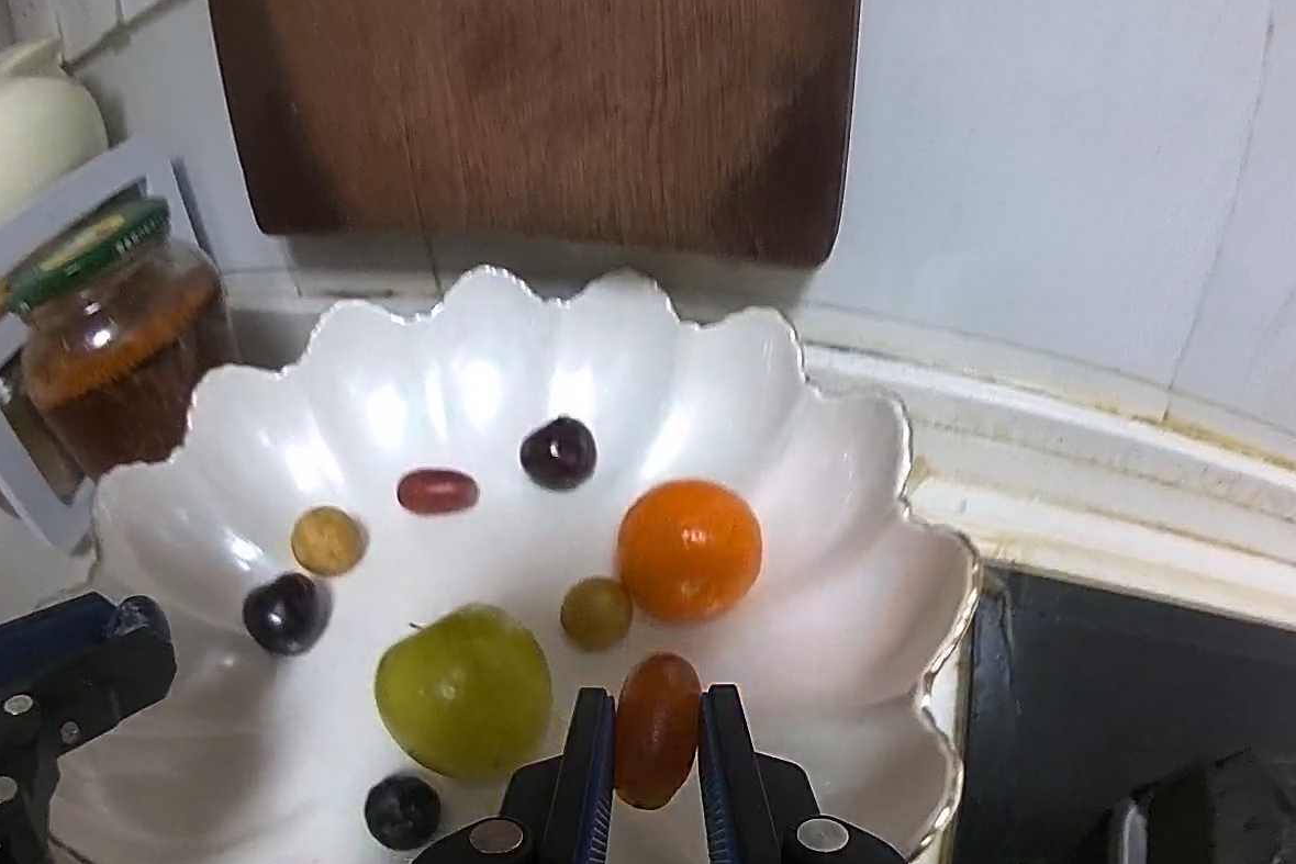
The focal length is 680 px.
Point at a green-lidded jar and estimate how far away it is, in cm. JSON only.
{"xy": [119, 349], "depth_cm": 19.3}
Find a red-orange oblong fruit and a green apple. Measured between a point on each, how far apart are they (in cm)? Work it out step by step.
Red-orange oblong fruit: pixel (655, 730), depth ≈ 11.9 cm
Green apple: pixel (464, 691), depth ≈ 16.1 cm
Offset across the image ≈ 4.8 cm
Depth offset = 16.1 - 11.9 = 4.2 cm
Straight-line distance = √(offset across the image² + depth offset²) = √(4.8² + 4.2²) = 6.4 cm
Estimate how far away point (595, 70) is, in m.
0.182
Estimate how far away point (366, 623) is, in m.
0.227
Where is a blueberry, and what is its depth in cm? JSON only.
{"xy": [402, 810], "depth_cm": 16.6}
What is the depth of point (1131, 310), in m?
0.206
